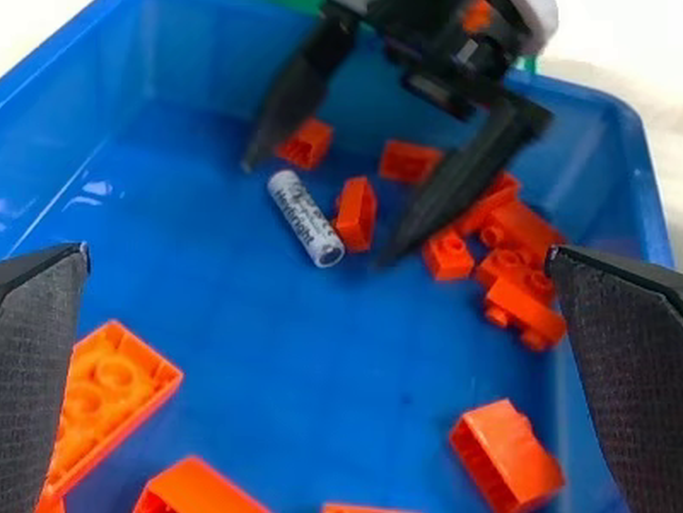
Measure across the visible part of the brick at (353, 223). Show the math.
Actual size ≈ 3.2 cm
Opposite edges: (349, 250), (360, 177)
Apparent size = √((360 − 349)² + (250 − 177)²) = 74 px
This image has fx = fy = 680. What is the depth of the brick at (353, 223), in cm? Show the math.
Distance from the camera = focal length × actual size / apparent size = 680 × 3.2 / 74 = 29.4 cm
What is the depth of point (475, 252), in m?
0.280
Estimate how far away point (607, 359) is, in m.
0.087
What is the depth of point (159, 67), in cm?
32.9
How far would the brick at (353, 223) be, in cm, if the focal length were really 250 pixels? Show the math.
Distance from the camera = focal length × actual size / apparent size = 250 × 3.2 / 74 = 10.8 cm
